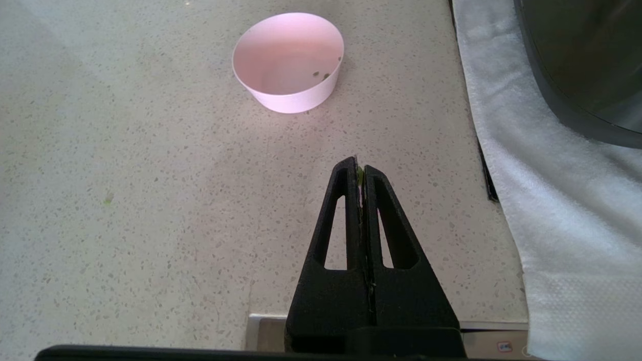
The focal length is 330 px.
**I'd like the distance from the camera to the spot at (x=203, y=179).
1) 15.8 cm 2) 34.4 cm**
2)

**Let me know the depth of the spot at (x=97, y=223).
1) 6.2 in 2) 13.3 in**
2)

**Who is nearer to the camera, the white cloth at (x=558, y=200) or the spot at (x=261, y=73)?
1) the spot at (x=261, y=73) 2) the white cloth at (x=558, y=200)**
2)

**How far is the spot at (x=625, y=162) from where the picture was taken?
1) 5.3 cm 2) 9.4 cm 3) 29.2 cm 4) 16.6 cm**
3)

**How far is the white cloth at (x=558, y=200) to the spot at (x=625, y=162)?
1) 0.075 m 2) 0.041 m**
1)

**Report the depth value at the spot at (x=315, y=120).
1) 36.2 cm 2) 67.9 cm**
1)

